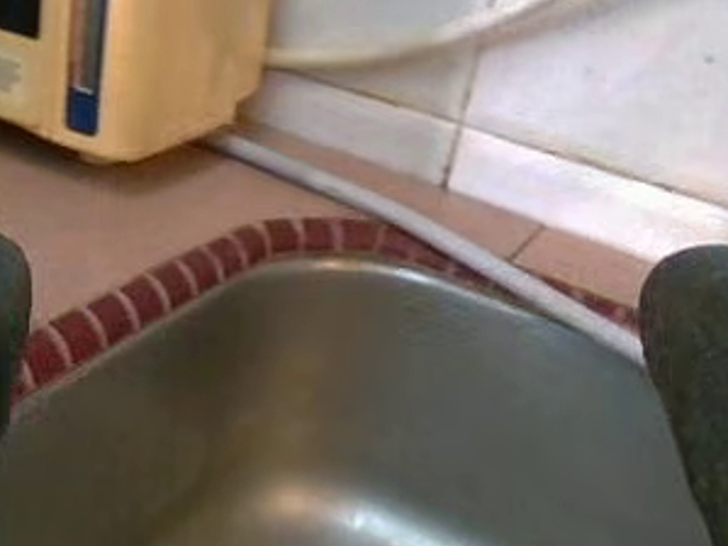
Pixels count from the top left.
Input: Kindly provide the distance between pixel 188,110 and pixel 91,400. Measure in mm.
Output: 157 millimeters.
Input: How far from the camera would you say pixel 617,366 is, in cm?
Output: 41.6 centimeters.
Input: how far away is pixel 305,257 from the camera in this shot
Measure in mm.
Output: 436 millimeters.
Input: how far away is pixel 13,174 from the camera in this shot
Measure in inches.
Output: 16.6 inches.
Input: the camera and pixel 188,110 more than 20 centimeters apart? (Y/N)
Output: Y.
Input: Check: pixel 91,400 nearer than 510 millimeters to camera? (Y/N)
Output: Y.
